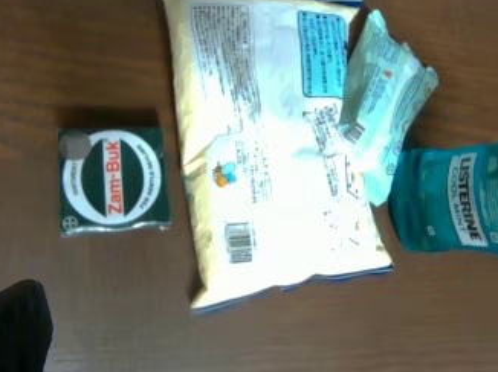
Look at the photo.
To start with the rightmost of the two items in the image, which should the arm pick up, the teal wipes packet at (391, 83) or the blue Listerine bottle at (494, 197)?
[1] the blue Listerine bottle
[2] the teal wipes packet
[1]
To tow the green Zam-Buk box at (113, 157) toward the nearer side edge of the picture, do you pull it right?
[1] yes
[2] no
[2]
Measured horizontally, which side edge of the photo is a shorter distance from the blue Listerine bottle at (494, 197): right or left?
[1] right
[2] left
[1]
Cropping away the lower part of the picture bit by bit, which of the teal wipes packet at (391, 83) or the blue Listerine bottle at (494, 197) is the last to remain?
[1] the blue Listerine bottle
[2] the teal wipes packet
[2]
